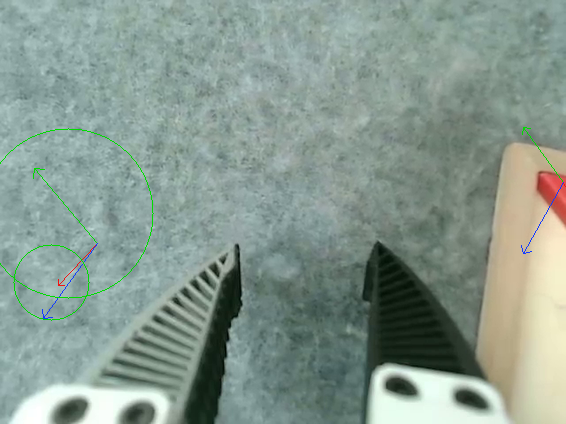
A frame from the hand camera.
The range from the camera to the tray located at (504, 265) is 13.3 centimeters.
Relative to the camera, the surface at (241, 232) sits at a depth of 14.0 centimeters.
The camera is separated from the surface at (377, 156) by 14.2 centimeters.
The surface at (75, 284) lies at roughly 13.9 centimeters from the camera.
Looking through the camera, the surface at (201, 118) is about 14.7 centimeters away.
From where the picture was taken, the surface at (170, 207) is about 14.2 centimeters away.
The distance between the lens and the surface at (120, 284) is 13.9 centimeters.
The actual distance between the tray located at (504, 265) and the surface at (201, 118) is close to 11.5 centimeters.
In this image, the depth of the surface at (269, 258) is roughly 13.8 centimeters.
